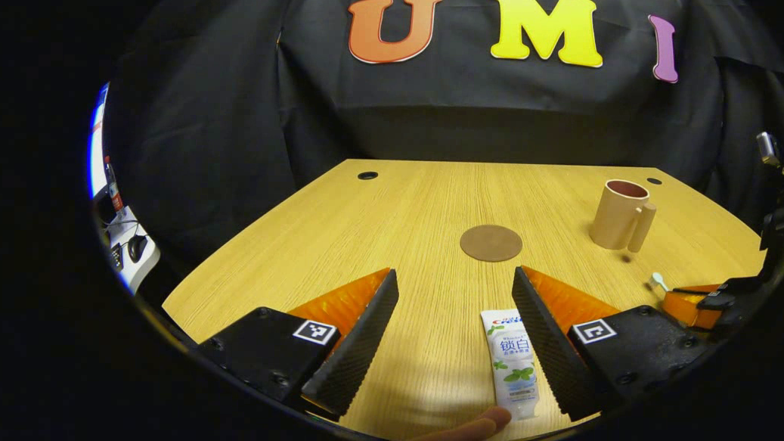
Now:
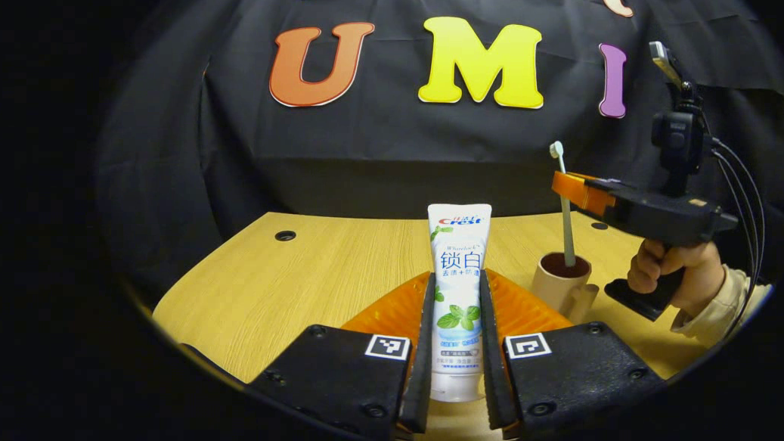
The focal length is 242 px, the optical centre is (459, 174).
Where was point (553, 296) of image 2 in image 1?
[618, 215]
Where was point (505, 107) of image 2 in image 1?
[569, 64]
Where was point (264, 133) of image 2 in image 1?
[347, 87]
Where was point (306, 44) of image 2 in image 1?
[380, 11]
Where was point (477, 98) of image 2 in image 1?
[543, 56]
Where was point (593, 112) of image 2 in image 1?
[648, 74]
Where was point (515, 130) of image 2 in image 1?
[578, 85]
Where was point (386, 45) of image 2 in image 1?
[457, 10]
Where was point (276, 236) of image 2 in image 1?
[358, 176]
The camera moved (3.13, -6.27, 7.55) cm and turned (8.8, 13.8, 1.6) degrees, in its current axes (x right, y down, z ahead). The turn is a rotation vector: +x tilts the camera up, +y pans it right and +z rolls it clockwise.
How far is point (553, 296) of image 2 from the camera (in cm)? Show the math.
Match in image 1: (618, 215)
Lens distortion: too large to triangulate
Depth: about 22.5 cm
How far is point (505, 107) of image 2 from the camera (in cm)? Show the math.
Match in image 1: (569, 64)
Lens distortion: too large to triangulate
Depth: about 59.6 cm
